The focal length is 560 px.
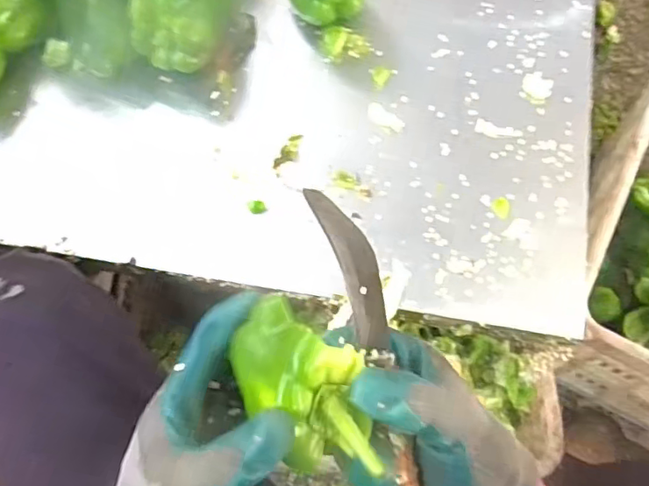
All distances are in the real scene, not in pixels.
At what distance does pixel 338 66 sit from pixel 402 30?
0.09 metres

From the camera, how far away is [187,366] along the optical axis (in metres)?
0.34

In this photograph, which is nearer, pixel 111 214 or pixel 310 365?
pixel 310 365

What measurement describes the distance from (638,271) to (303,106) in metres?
0.55

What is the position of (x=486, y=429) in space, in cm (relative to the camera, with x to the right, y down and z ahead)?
(9.4, 10.9, 31.5)

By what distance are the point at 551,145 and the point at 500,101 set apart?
0.242 ft

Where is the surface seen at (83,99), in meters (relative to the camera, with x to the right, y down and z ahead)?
(-0.271, -0.159, 0.643)

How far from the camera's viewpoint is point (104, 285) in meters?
0.64

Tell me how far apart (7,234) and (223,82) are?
0.912 feet

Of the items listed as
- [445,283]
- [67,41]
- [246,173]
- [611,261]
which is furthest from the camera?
[611,261]

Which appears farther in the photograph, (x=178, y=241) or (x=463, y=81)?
(x=463, y=81)

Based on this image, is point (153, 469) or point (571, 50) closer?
point (153, 469)

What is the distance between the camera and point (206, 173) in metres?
0.58

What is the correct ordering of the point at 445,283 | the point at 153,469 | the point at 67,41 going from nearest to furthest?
the point at 153,469 → the point at 445,283 → the point at 67,41

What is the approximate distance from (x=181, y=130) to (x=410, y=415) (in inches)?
17.22

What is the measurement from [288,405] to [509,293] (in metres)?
0.30

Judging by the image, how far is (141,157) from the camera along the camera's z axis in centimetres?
60.3

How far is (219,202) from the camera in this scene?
57.2 cm

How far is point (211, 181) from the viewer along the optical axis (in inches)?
22.85

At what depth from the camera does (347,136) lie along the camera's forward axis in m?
0.60

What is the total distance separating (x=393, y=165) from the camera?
1.909ft

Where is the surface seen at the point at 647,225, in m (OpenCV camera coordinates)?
(0.468, -0.023, 0.811)

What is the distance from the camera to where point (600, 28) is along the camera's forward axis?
1.12 metres
